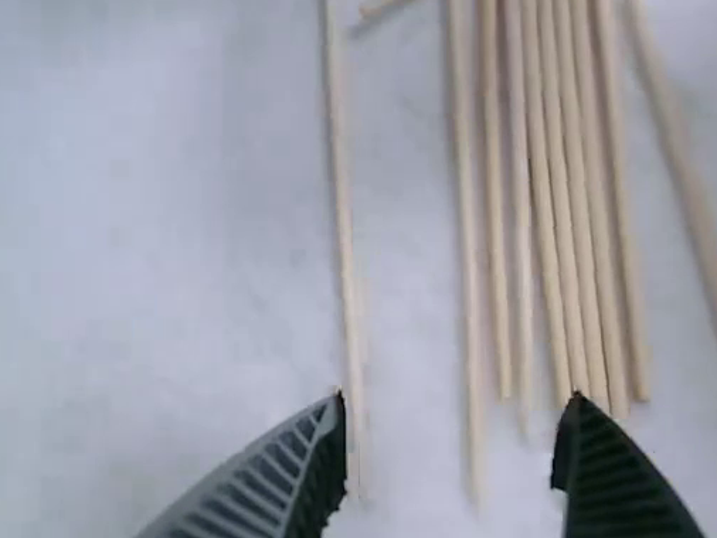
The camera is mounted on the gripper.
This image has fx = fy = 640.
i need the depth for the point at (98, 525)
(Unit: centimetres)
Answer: About 27.1 cm.
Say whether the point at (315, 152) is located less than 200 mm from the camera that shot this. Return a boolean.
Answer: false
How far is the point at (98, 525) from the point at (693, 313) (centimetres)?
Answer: It's about 24.7 cm.
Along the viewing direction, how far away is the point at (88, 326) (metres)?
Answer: Approximately 0.286 m.
